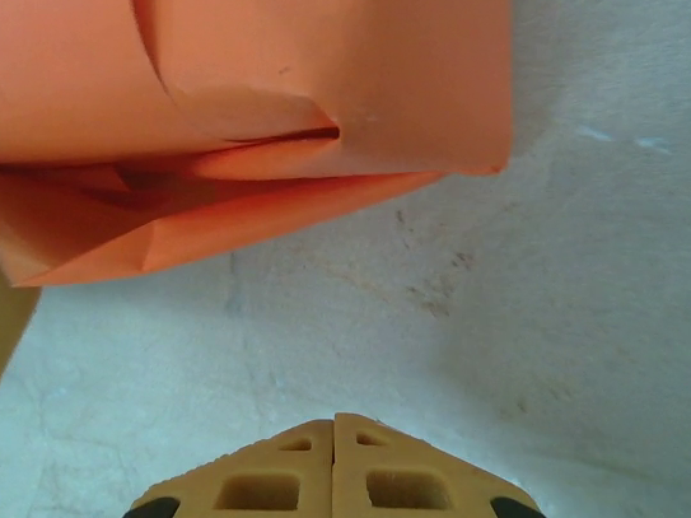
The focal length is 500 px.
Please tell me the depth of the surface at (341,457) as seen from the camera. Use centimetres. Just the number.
7.5
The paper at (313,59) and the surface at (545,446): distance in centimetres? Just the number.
8.8
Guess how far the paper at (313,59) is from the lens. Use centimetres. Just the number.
5.8
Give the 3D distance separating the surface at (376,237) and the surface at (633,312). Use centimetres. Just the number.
5.4
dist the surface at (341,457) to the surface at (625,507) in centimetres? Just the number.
6.1
